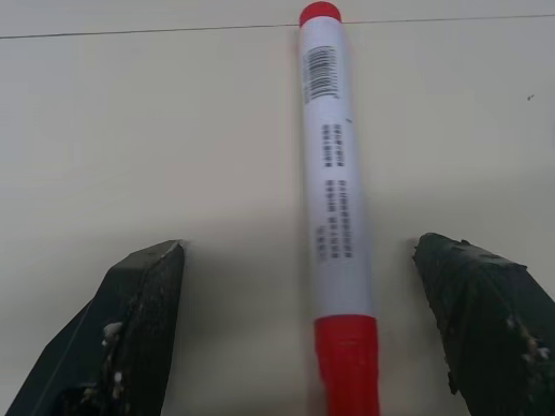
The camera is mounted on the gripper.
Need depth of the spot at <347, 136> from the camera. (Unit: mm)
113 millimetres

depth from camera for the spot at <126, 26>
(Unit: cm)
14.1 centimetres

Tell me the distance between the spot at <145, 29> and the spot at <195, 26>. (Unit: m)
0.017 metres

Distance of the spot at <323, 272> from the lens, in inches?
3.8 inches

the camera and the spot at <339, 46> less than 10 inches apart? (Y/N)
Y

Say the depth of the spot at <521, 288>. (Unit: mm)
70 millimetres

